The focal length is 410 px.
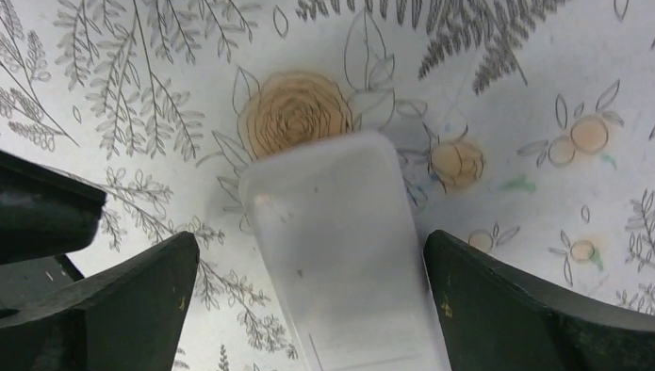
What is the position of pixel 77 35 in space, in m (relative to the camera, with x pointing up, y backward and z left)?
(0.053, -0.141, 0.089)

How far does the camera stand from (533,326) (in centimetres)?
7.6

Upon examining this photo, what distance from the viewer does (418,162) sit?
14.6 centimetres

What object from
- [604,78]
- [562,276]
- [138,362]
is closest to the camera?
[138,362]

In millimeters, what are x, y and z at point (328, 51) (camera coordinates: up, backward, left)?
(45, -137, 0)

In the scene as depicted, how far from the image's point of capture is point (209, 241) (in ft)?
0.53

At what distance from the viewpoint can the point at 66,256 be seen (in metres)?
0.17

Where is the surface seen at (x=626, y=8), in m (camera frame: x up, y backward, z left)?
(0.055, -0.128, -0.092)

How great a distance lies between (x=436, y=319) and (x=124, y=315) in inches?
4.15

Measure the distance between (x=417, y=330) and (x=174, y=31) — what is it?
136 mm

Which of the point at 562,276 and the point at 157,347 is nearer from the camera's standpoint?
the point at 157,347

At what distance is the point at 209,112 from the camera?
0.15 metres

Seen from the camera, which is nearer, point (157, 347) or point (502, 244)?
point (157, 347)

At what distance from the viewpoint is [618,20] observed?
0.13 m

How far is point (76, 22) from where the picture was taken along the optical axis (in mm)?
140

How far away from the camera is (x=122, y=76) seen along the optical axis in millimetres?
144

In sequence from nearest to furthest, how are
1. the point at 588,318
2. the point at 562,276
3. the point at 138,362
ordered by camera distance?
the point at 588,318 < the point at 138,362 < the point at 562,276

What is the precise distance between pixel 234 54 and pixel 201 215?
0.204 ft

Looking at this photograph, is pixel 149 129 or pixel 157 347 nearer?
pixel 157 347

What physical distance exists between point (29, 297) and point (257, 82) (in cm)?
14.2

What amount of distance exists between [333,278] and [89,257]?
10.5cm

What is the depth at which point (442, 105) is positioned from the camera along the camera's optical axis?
5.50 inches

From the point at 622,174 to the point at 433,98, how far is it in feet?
0.23
